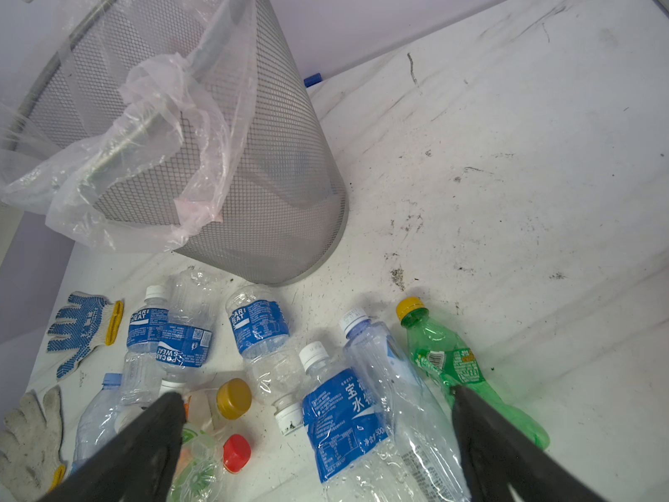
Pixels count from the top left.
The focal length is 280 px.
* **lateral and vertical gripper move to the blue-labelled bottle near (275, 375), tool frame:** Left 4 centimeters; down 19 centimeters.
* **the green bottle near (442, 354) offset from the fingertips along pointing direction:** 12 centimeters.
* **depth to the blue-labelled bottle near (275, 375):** 33 centimeters.
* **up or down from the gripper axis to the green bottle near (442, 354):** Down.
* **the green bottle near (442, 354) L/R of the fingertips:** Right.
